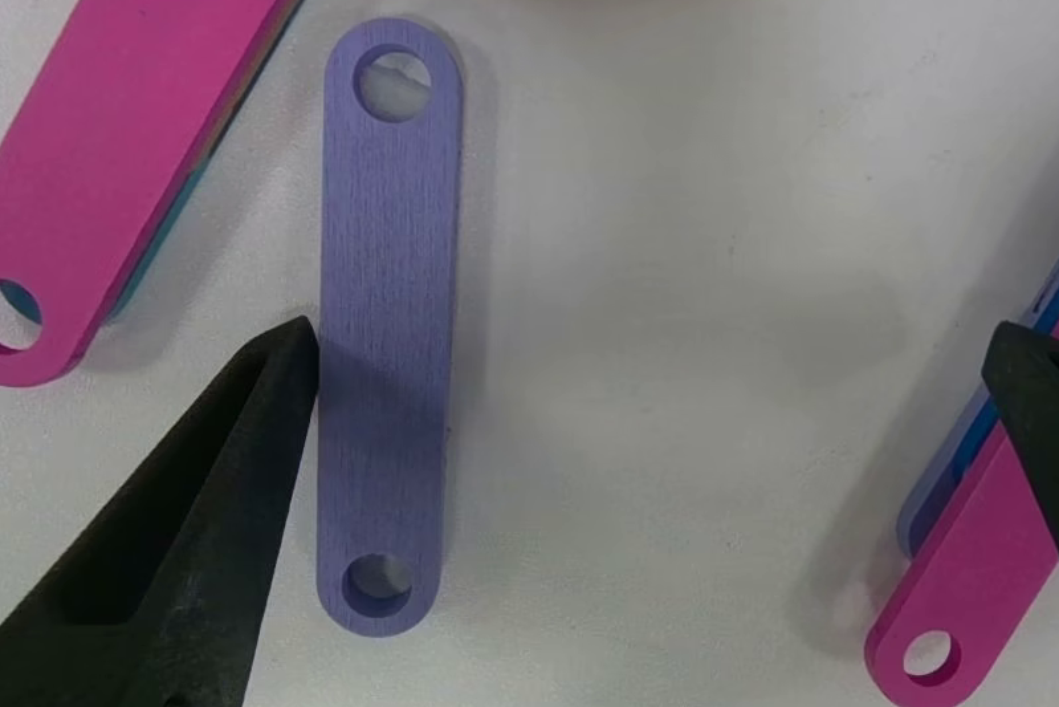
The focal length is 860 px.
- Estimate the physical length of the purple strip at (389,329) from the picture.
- 0.088 meters
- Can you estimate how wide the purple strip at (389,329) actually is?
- 0.018 meters
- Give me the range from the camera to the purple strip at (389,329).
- 0.120 meters
